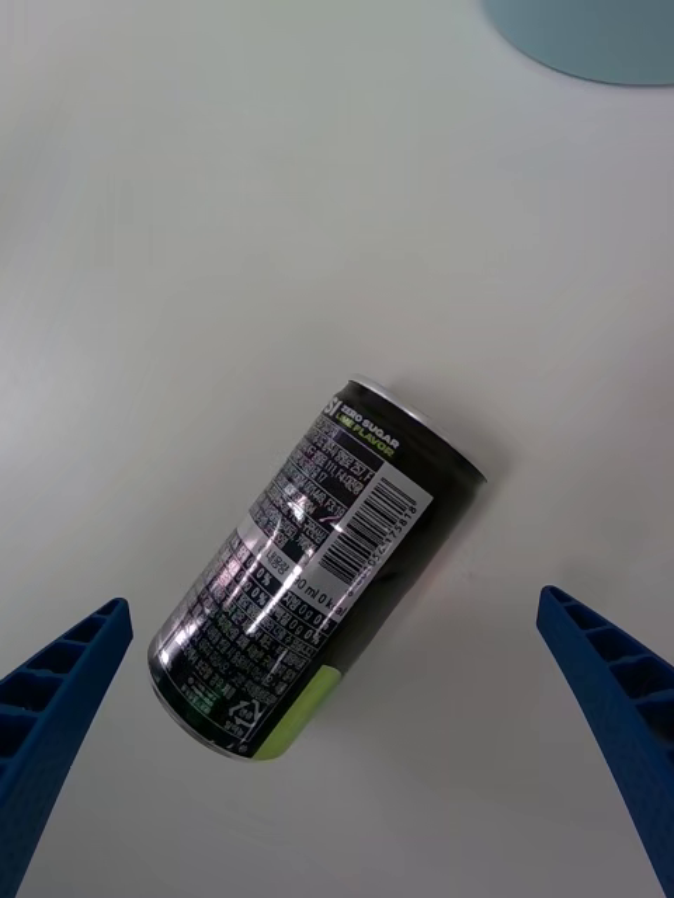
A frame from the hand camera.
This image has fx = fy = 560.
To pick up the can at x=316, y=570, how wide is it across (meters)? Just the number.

0.050

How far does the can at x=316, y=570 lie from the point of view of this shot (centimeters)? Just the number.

14.3

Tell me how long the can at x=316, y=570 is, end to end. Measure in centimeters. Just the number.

10.2

